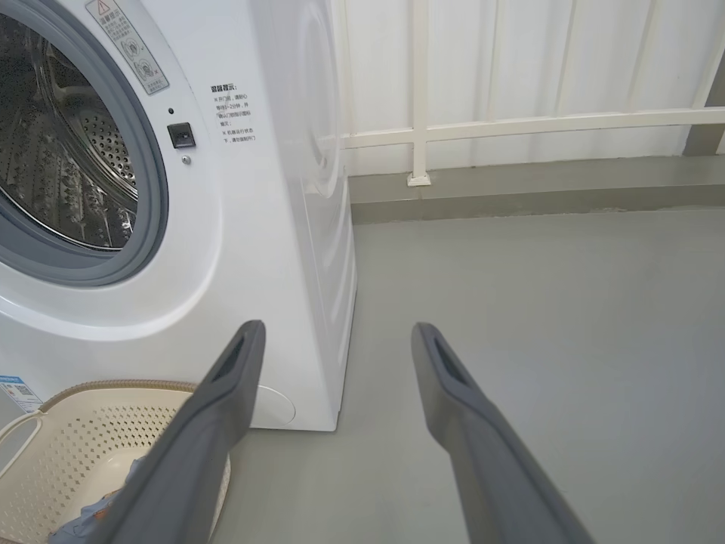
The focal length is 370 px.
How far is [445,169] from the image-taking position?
125.0 cm

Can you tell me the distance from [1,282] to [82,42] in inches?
14.32

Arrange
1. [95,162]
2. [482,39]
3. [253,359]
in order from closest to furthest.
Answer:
[253,359] → [95,162] → [482,39]

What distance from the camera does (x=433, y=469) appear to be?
52.3 cm

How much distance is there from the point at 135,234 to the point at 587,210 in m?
1.123

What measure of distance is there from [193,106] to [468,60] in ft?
2.950

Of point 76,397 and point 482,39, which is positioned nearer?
point 76,397

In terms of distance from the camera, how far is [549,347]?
0.695 meters

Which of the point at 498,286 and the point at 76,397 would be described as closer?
the point at 76,397

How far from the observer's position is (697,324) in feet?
2.323

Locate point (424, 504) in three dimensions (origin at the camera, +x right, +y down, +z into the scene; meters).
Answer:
(0.081, 0.303, 0.486)

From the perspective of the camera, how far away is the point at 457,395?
0.082 meters

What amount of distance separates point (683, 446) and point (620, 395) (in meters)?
0.097

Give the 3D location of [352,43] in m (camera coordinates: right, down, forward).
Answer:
(-0.025, -0.602, 0.968)

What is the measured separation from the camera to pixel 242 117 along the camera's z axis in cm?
30.8

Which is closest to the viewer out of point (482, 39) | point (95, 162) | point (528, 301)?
point (95, 162)

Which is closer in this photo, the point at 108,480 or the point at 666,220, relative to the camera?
the point at 108,480

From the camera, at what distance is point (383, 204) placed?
1087 mm

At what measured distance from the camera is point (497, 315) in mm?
777

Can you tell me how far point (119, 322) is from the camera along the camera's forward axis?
47.4 cm

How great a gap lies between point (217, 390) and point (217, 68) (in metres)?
0.296

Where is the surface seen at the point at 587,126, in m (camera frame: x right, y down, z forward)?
(0.625, -0.404, 1.069)

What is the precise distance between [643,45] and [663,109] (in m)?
0.206
